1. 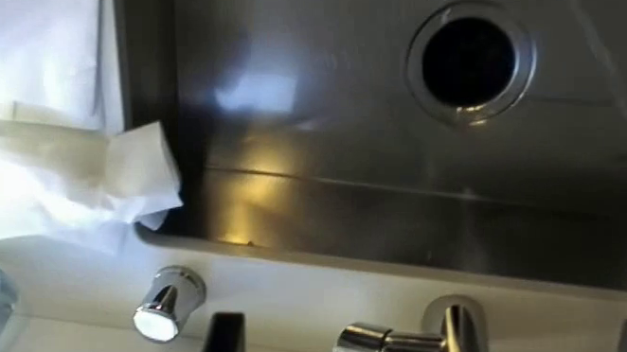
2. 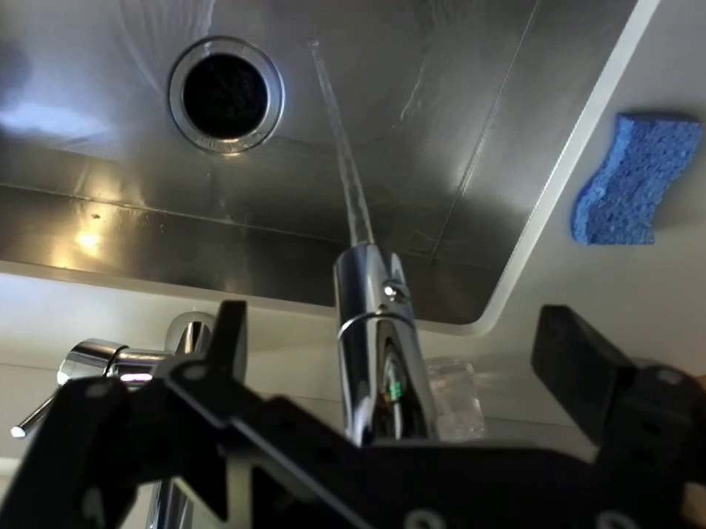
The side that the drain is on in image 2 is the left.
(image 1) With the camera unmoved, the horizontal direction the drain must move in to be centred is left.
